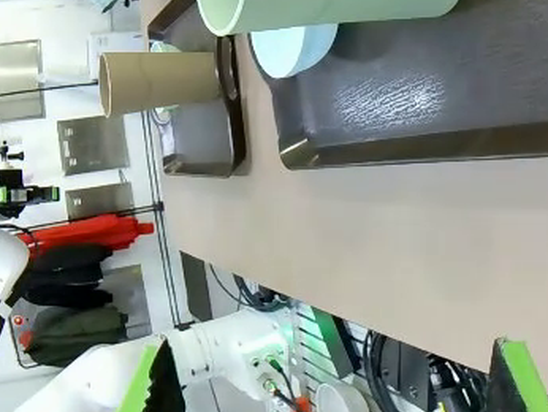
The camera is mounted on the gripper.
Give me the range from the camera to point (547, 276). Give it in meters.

Looks like 0.330 m.

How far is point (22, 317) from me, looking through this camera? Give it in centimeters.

Estimated at 403.1 cm.

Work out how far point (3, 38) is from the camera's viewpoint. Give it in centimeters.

I'd say 410.4 cm.

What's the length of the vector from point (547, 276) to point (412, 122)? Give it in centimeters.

The distance is about 15.7 cm.

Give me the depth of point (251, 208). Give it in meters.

The depth is 0.756 m.

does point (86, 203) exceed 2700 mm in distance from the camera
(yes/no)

yes

